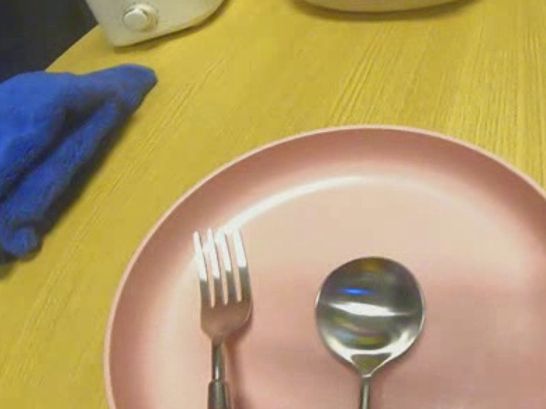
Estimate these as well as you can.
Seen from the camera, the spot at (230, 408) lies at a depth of 16.1 cm.
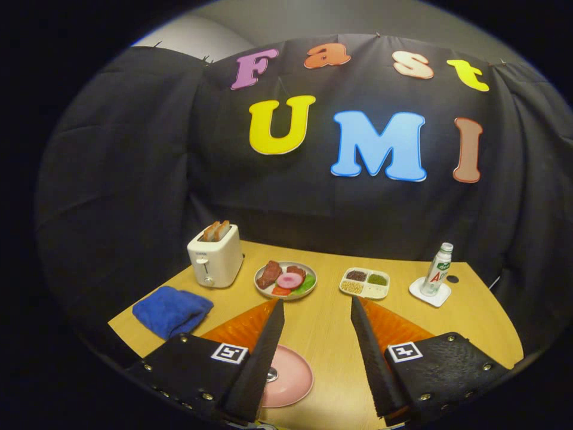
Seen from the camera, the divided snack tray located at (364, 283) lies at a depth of 53.1 cm.
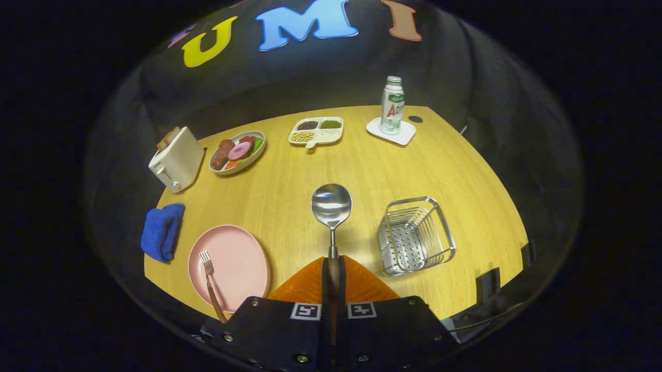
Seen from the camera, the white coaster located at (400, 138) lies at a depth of 42.7 cm.
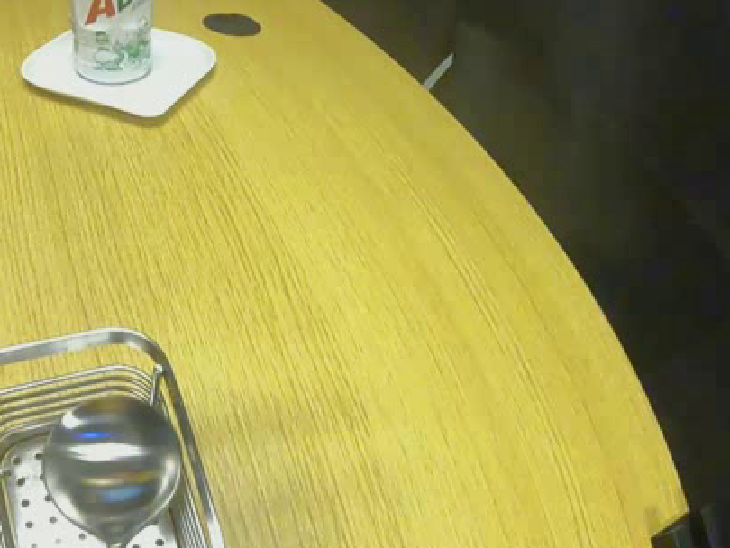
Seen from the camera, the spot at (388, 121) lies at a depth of 49.3 cm.
